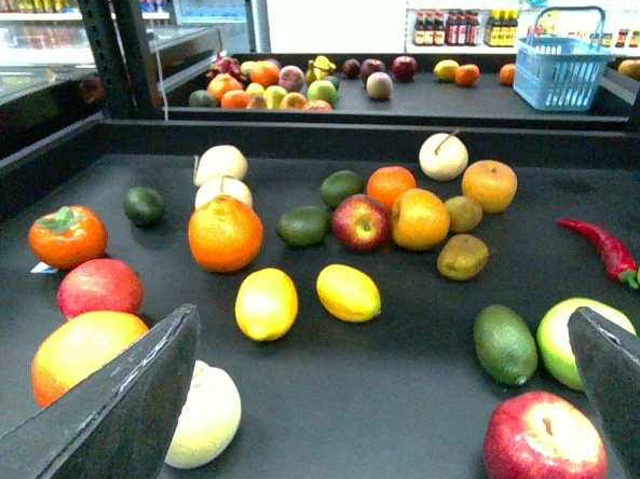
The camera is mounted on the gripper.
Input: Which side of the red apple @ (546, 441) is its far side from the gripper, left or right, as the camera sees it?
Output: right
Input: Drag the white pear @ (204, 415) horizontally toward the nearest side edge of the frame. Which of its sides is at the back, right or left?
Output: right
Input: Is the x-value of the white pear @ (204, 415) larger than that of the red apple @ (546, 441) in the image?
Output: no
